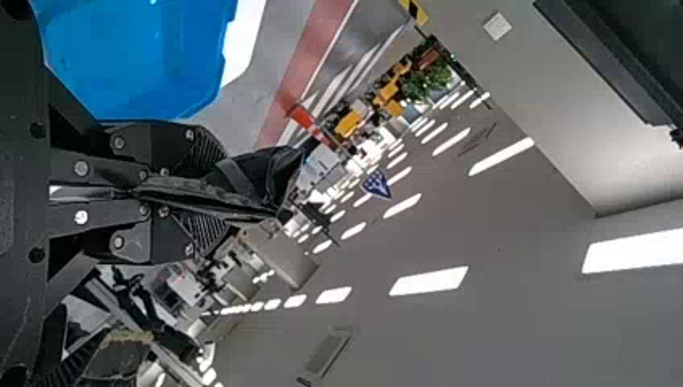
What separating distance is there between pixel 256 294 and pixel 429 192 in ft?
14.557

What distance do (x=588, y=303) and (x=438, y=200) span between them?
10.797 feet

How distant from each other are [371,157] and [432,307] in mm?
6231

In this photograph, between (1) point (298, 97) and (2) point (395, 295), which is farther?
(1) point (298, 97)

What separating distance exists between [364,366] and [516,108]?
2.589 meters

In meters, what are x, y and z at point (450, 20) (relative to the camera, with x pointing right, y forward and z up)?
(0.707, 2.261, 1.124)

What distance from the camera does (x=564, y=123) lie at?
2.241m

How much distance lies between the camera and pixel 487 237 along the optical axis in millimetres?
3476

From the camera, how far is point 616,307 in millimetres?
1866

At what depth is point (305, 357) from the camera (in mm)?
4331

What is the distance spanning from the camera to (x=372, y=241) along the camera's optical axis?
19.543ft

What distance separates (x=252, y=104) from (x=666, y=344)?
139.22 inches

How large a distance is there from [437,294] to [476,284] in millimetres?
462

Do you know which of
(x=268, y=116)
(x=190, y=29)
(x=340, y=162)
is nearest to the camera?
(x=190, y=29)

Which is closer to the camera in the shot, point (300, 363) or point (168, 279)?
point (300, 363)

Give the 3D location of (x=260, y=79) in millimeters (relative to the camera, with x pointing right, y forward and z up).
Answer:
(-769, 3273, 1058)

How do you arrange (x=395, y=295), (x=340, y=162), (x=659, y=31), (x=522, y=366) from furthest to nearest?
(x=340, y=162) > (x=395, y=295) > (x=522, y=366) > (x=659, y=31)

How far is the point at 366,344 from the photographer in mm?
3570

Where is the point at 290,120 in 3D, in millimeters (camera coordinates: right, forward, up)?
(-793, 5408, 1118)

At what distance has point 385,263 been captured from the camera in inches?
191.24

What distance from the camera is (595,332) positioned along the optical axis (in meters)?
1.840

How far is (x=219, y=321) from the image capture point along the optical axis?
23.890 feet

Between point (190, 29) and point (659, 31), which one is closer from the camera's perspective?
point (190, 29)
